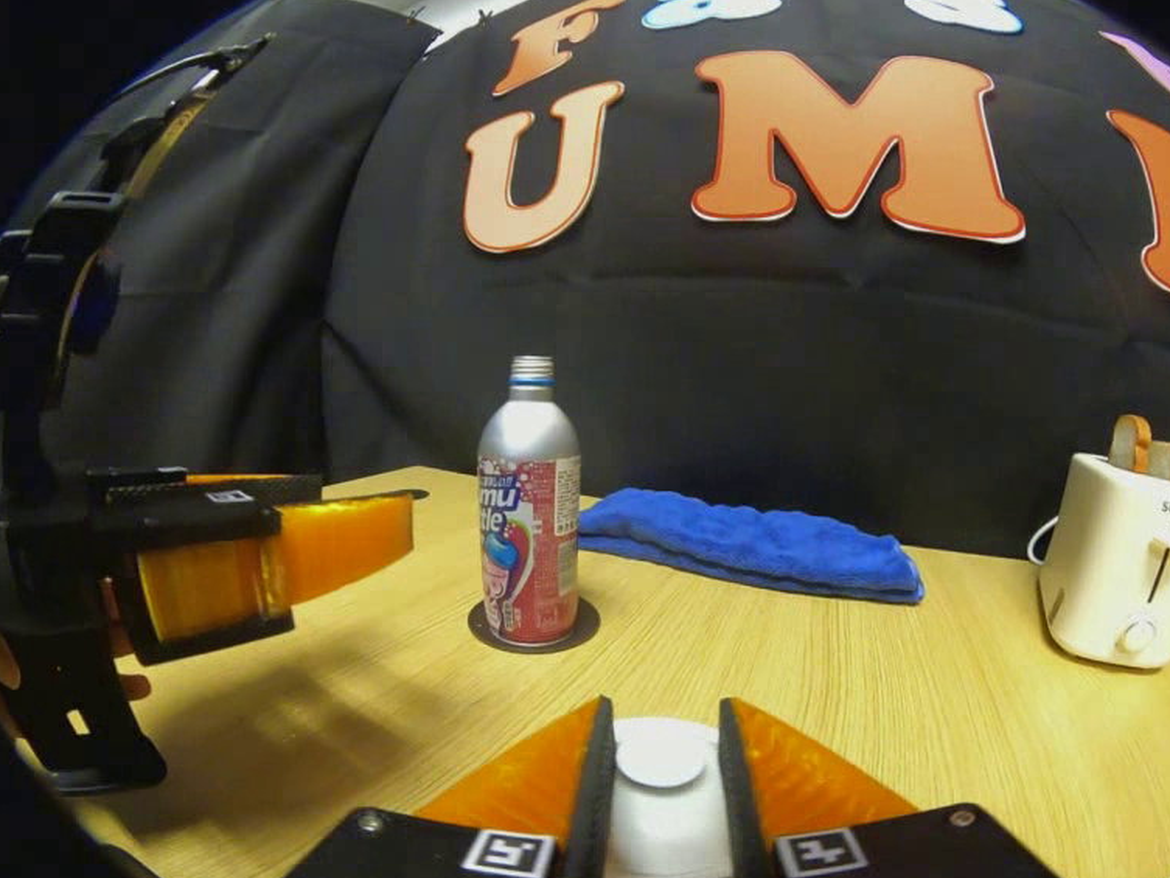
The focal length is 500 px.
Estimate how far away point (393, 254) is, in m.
0.702
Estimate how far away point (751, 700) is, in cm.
26.0
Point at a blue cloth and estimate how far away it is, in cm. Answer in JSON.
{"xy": [783, 550], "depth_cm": 45.2}
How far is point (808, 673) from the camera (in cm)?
28.9
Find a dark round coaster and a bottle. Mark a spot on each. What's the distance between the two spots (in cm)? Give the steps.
Dark round coaster: pixel (589, 616), depth ≈ 35.7 cm
Bottle: pixel (527, 449), depth ≈ 26.9 cm
Offset across the image ≈ 13.3 cm
Depth offset = 35.7 − 26.9 = 8.8 cm
Straight-line distance = √(offset across the image² + depth offset²) = √(13.3² + 8.8²) = 15.9 cm
